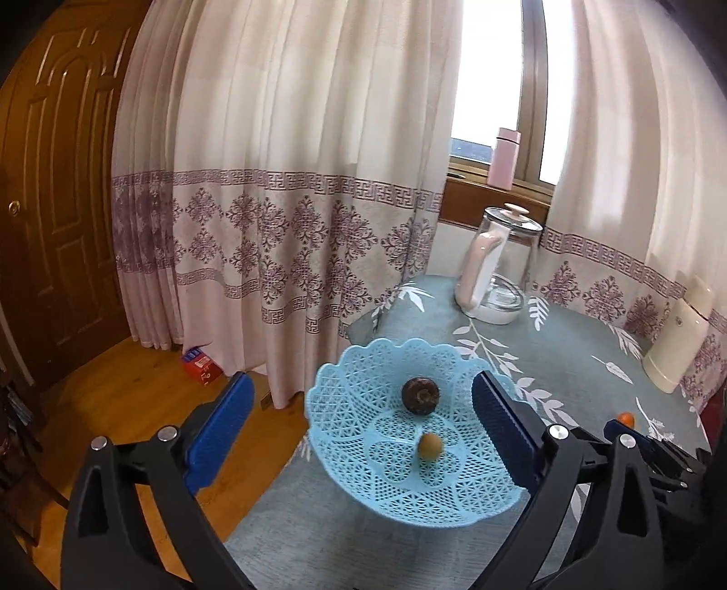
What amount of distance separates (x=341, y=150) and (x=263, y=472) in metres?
1.051

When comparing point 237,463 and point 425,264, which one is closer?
point 425,264

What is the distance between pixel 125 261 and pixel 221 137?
0.754m

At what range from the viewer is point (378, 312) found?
686 mm

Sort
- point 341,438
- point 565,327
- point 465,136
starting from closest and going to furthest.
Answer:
point 341,438 < point 565,327 < point 465,136

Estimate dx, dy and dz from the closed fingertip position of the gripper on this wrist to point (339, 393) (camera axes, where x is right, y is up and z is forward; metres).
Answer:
(-0.020, -0.055, 0.118)

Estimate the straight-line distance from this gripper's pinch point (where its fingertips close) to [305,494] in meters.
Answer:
0.150

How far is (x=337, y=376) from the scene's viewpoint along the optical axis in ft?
0.831

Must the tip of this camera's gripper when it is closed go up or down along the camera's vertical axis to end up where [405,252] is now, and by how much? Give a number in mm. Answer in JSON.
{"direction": "up", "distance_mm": 144}

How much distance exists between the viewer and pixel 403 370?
30.9cm

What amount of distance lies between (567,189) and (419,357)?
0.515 meters

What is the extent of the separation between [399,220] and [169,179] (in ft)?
3.229

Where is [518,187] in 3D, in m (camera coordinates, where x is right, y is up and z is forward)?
(0.435, 0.305, 0.642)

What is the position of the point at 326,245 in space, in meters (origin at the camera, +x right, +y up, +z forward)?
(-0.089, 0.136, 0.721)

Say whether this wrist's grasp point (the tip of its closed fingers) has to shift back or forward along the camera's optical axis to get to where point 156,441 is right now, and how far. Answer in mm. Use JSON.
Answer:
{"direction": "back", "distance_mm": 72}

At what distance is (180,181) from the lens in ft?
2.647

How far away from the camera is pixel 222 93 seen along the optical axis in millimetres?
676

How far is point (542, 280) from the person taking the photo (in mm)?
566

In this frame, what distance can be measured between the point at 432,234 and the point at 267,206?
435 millimetres

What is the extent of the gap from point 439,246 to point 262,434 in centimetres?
92.8

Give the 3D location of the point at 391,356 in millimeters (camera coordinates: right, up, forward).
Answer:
(34, -65, 304)

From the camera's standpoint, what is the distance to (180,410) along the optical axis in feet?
3.119

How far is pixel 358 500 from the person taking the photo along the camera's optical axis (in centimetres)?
13.9

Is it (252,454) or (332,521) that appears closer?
(332,521)

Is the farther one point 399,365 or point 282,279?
point 282,279

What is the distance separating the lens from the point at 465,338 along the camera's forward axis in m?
0.409

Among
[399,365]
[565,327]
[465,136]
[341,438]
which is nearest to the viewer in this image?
[341,438]
